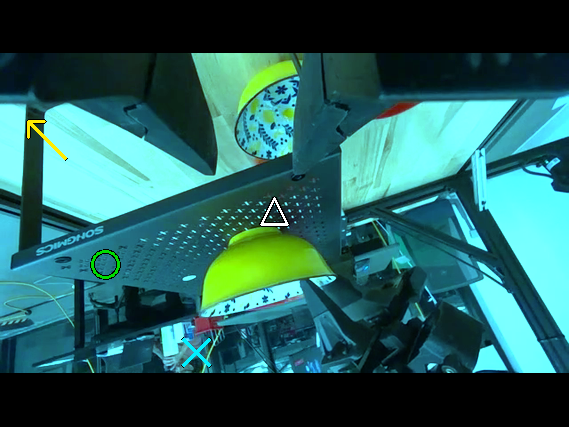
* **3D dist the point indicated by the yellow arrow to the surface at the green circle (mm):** 130
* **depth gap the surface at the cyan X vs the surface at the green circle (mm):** 2182
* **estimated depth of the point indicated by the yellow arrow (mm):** 229
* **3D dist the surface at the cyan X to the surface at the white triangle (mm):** 2581
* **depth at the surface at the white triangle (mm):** 226
